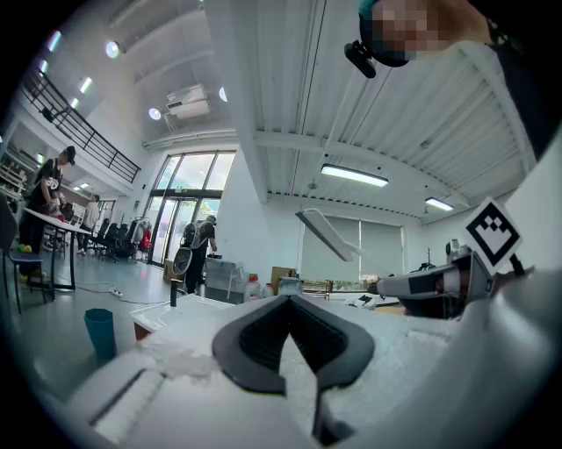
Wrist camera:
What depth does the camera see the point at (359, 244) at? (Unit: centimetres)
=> 345.7
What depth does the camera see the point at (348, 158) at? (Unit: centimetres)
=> 186.1
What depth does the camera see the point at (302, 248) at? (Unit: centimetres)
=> 326.4
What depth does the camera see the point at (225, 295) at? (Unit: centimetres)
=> 244.8
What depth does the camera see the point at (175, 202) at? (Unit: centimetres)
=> 364.2
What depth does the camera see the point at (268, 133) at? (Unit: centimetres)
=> 158.7
